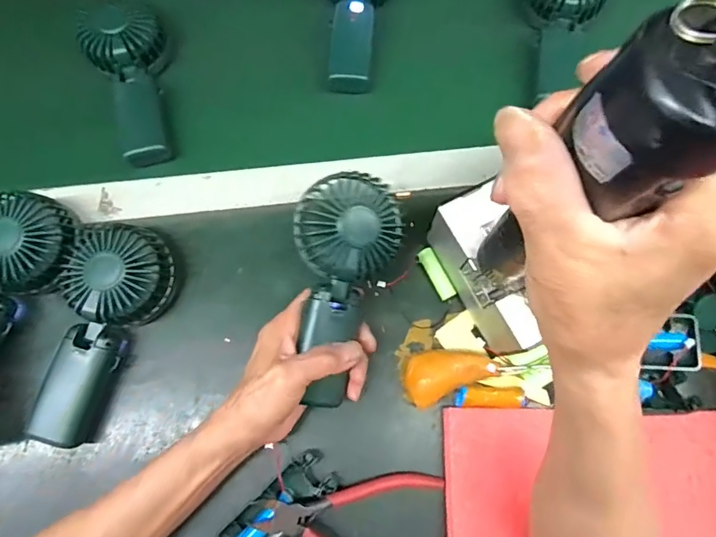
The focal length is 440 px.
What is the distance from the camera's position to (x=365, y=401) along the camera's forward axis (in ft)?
1.643

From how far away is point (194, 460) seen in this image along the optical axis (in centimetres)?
32.1

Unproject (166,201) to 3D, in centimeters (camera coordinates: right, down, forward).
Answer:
(-18.1, -6.3, 41.8)

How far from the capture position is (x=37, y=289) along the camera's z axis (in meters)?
0.381

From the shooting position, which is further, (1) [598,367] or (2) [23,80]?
(2) [23,80]

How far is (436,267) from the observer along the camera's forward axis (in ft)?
1.324

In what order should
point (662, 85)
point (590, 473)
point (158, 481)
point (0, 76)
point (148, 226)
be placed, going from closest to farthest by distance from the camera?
point (662, 85) < point (590, 473) < point (158, 481) < point (148, 226) < point (0, 76)

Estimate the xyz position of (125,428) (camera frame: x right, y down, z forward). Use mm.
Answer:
(-198, 136, 379)

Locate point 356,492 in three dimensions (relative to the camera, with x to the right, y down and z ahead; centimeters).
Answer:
(-0.2, 17.9, 35.4)

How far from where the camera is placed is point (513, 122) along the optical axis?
134 mm

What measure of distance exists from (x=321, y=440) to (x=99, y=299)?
266mm

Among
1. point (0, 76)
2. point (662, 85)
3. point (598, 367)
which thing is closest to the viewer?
point (662, 85)

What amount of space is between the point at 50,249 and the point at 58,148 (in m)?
1.048

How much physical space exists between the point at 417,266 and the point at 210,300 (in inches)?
7.46

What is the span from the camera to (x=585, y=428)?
8.53 inches

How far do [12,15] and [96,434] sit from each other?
98.3cm

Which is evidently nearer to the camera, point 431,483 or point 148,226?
point 431,483

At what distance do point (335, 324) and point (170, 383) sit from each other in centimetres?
16.1

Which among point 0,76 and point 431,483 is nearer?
point 431,483

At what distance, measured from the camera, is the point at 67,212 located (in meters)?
0.396

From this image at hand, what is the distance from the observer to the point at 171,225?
41.3cm

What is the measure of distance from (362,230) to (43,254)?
0.898 ft

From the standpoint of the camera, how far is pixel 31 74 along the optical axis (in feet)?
3.413
